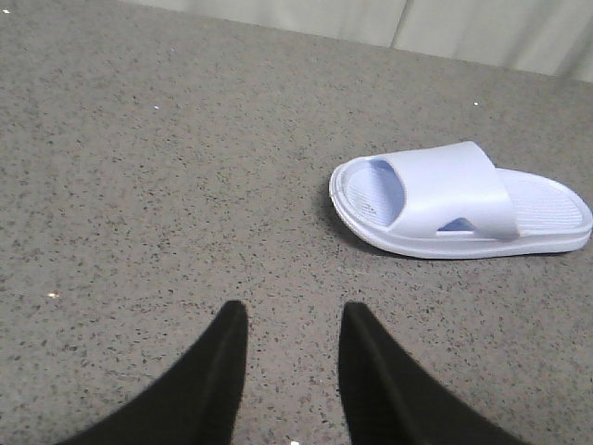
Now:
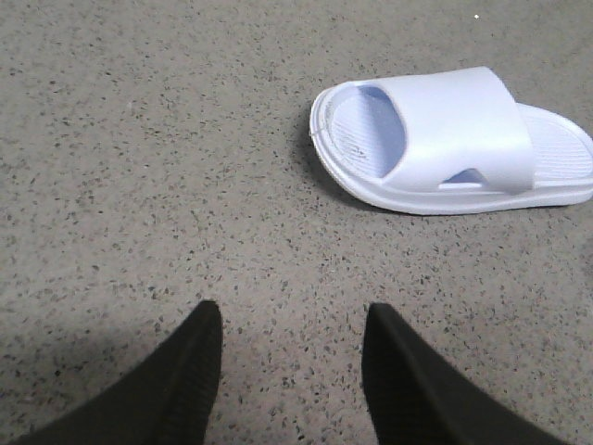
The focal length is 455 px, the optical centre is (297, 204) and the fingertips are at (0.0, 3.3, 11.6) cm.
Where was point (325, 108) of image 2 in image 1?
[341, 176]
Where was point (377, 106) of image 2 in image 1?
[385, 175]
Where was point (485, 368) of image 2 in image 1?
[484, 381]
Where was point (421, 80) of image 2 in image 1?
[417, 153]
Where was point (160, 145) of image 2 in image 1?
[217, 207]
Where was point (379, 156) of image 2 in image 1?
[386, 212]
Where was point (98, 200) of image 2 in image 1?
[173, 245]
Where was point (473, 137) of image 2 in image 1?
[460, 193]
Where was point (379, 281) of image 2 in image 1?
[390, 309]
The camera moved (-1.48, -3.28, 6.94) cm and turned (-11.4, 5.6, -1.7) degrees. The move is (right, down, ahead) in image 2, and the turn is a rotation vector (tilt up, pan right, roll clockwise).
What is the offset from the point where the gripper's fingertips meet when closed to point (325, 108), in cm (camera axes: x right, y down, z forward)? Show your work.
Same point in image 1: (341, 176)
Lens distortion: small
Without the rotation = (341, 176) rotated by (11.4, -5.6, 1.7) degrees = (299, 84)
Disparity in x = 299 - 325 = -26 px
Pixels from centre = 299 - 297 = 2 px
Depth = (focal length * move right - pixels from centre * move ahead) / disparity = (455 * (-1.48) - 2 * 6.94) / (-26) = (-673.4 - 13.88) / (-26) = -687.28 / (-26) = 26.4 cm
Right of the camera = (x - centre x) * depth / focal length = (325 - 297) * 26.4 / 455 = 1.6 cm
Down from the camera = (y - centre y) * depth / focal length = (108 - 204) * 26.4 / 455 = -5.6 cm
Offset = (right, down, depth) - fingertips = (1.6, -5.6, 26.4) - (0.0, 3.3, 11.6) = (1.6, -8.9, 14.8) cm
Between the fingers? no
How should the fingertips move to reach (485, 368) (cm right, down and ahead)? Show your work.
Same point in image 1: (484, 381)
Lens distortion: small
Without the rotation = (484, 381) rotated by (11.4, -5.6, 1.7) degrees = (422, 283)
Disparity in y = 283 - 368 = -85 px
Pixels from centre = 283 - 204 = 79 px
Depth = (focal length * move down - pixels from centre * move ahead) / disparity = (455 * (-3.28) - 79 * 6.94) / (-85) = (-1492.4 - 548.26) / (-85) = -2040.66 / (-85) = 24.0 cm
Right of the camera: about 9.8 cm
Down from the camera: about 8.5 cm
Offset = (right, down, depth) - fingertips = (9.8, 8.5, 24.0) - (0.0, 3.3, 11.6) = (9.8, 5.2, 12.4) cm
Between the fingers? no
